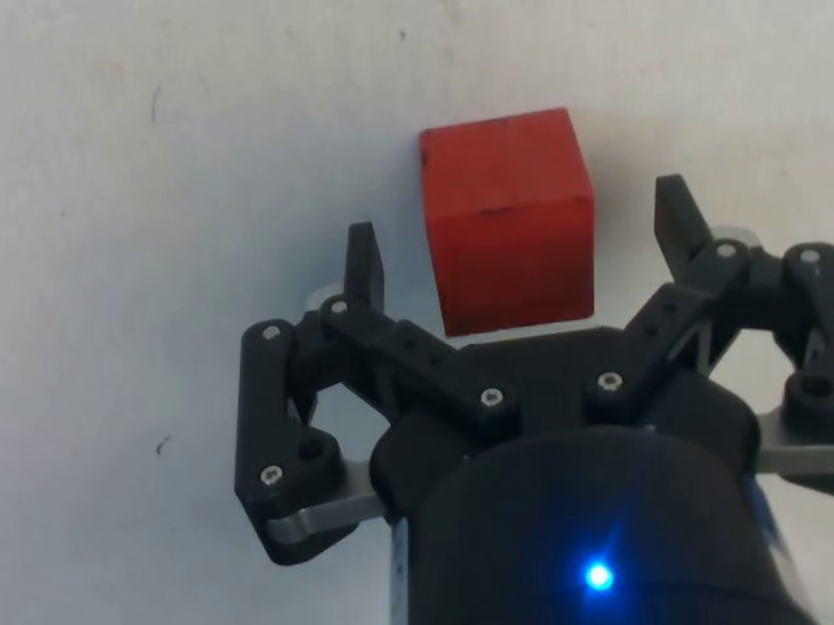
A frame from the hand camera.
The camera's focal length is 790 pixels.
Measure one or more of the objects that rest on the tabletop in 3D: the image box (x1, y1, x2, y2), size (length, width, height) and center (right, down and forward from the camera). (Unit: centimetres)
1. red cube: [421, 108, 594, 336], [4.8, 4.7, 5.1], [2.8, -3.1, 25.7] cm

